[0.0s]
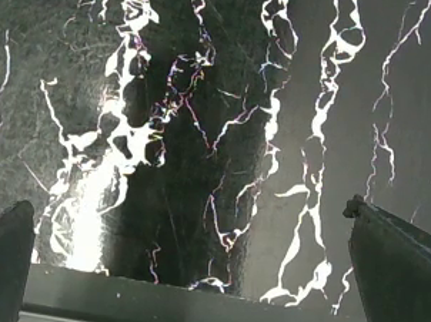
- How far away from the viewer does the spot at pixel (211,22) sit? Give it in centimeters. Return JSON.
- {"answer_cm": 37.4}
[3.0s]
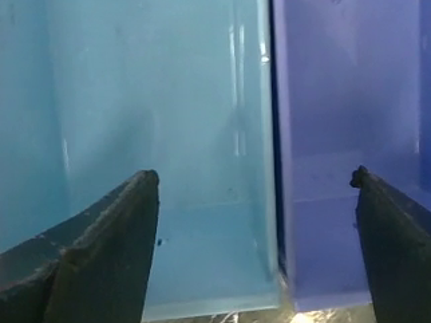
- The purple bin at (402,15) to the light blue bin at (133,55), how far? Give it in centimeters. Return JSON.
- {"answer_cm": 10.7}
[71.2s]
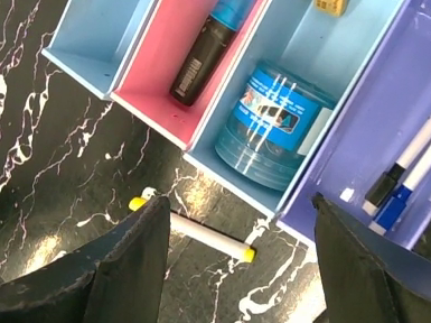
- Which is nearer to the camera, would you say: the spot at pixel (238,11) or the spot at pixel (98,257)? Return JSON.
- {"answer": "spot at pixel (98,257)"}
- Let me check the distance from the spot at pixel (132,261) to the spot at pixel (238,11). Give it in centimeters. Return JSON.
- {"answer_cm": 27.6}
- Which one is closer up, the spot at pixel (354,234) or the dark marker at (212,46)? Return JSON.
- {"answer": "spot at pixel (354,234)"}
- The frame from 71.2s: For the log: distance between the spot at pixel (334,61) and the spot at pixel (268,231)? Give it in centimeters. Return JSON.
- {"answer_cm": 14.5}
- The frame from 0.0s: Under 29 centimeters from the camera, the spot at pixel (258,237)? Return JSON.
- {"answer": false}
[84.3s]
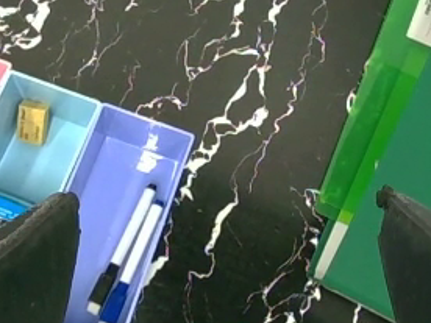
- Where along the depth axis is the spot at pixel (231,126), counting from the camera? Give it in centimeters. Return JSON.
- {"answer_cm": 54.2}
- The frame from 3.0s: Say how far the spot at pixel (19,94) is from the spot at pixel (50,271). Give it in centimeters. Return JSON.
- {"answer_cm": 9.2}
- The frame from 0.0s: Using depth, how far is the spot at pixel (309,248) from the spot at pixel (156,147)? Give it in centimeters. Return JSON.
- {"answer_cm": 13.1}
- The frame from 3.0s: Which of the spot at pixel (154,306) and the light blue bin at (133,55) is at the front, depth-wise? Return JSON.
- {"answer": "spot at pixel (154,306)"}
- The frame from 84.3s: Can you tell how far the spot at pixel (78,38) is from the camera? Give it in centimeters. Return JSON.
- {"answer_cm": 55.3}
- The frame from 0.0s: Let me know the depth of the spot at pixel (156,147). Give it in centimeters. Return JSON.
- {"answer_cm": 37.9}
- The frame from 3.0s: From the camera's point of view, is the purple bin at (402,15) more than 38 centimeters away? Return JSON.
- {"answer": false}
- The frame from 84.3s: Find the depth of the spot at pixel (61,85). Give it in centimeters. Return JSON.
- {"answer_cm": 53.8}
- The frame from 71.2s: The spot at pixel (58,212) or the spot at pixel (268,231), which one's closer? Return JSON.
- {"answer": "spot at pixel (268,231)"}
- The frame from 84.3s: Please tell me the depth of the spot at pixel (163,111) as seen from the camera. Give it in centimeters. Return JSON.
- {"answer_cm": 54.0}
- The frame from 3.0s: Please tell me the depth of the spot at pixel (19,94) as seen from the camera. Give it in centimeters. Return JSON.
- {"answer_cm": 16.1}
